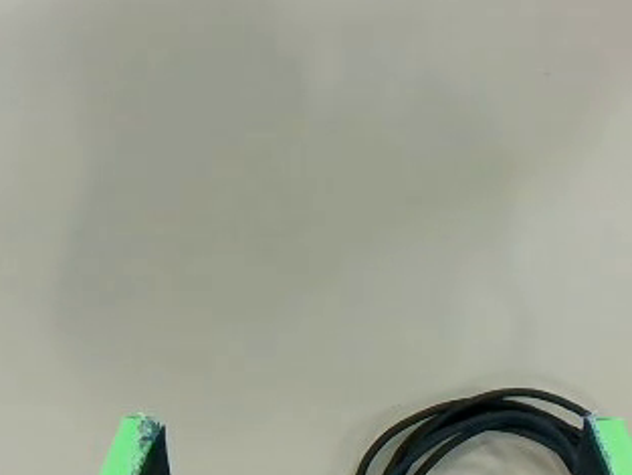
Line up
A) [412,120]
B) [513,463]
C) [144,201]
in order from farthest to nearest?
1. [412,120]
2. [144,201]
3. [513,463]

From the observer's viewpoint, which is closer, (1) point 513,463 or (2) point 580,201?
(1) point 513,463

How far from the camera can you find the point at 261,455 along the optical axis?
1.109 ft

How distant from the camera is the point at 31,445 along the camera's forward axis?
0.332 m

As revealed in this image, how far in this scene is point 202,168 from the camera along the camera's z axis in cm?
39.7

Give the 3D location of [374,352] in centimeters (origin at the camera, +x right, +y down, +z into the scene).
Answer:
(2.9, 5.8, 36.2)

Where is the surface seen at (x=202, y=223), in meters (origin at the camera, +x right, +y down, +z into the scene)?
(-0.060, -0.008, 0.384)

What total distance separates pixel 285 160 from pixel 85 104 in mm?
125

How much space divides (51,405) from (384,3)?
0.314 metres

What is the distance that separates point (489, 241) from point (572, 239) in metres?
0.050

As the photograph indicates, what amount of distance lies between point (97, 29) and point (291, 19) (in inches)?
4.83

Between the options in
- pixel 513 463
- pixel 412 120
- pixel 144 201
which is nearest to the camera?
pixel 513 463

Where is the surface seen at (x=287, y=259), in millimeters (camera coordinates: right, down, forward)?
(-15, 12, 378)

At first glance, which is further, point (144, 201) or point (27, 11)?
point (27, 11)

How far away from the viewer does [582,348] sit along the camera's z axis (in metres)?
0.368

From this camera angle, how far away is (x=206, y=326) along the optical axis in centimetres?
36.2

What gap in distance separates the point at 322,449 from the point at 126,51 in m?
0.261

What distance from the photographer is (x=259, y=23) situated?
0.439 metres

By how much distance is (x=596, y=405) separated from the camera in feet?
1.169

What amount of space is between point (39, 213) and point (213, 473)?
170 mm

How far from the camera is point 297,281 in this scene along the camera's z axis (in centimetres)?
37.4

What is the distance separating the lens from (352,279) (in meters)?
0.376
